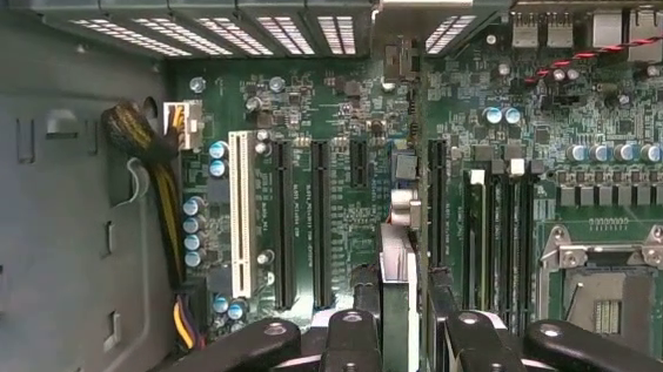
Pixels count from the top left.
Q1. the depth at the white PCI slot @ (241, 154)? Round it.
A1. I'd estimate 23 cm.

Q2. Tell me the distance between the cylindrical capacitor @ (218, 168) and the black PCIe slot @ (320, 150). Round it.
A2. approx 5 cm

